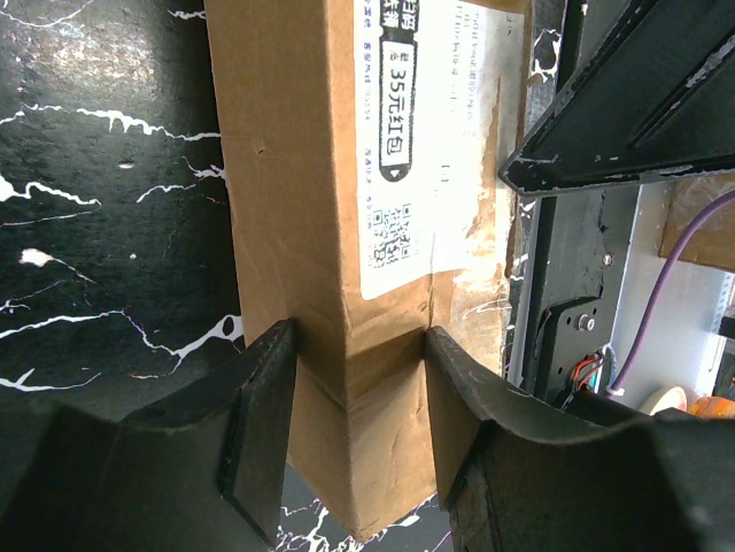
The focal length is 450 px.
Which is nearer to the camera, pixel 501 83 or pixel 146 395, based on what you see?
pixel 501 83

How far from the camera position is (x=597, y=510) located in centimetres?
4.7

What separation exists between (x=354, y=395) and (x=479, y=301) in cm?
5.6

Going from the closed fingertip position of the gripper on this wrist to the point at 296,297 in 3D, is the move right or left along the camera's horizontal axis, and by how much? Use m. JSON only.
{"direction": "left", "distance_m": 0.019}

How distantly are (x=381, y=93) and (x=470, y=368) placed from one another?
0.224ft

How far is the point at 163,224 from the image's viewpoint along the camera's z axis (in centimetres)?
15.0

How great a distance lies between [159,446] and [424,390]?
111 millimetres

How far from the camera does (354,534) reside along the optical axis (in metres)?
0.141

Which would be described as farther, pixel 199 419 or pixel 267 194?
pixel 267 194

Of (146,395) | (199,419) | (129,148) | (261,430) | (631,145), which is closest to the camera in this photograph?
(199,419)

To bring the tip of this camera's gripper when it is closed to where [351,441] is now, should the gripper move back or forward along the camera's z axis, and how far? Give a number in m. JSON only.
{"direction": "back", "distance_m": 0.019}

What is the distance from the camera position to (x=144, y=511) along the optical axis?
52 millimetres

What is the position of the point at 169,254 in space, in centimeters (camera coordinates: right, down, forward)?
(-6.9, -0.9, 15.3)

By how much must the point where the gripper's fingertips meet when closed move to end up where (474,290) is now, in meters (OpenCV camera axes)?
(0.037, -0.016, 0.001)

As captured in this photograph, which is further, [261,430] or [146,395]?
[146,395]

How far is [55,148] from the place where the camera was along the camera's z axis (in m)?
0.127

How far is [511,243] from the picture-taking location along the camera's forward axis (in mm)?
153

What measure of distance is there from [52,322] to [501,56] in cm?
15.6

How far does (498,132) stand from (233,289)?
0.109 m

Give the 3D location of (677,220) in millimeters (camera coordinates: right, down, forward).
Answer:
(287, -56, 413)

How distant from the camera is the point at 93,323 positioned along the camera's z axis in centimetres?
14.4

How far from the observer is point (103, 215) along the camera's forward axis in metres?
0.139

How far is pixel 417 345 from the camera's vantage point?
14.0cm

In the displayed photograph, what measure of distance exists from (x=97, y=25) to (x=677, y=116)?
0.521ft

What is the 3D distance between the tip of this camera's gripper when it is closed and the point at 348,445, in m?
0.035

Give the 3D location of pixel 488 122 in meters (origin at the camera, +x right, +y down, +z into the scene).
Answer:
(0.035, -0.047, 0.132)

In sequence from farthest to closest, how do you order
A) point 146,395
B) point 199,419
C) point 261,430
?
1. point 146,395
2. point 261,430
3. point 199,419
